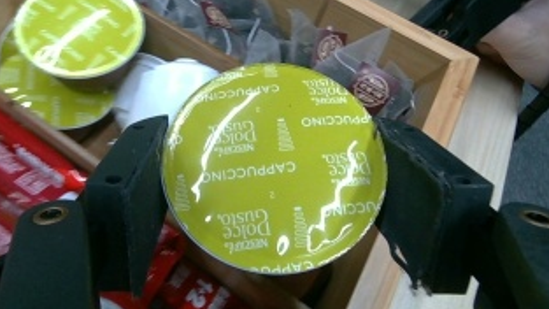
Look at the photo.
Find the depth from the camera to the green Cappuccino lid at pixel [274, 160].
Roughly 3.3 inches
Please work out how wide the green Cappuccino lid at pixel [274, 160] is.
Roughly 1.9 inches
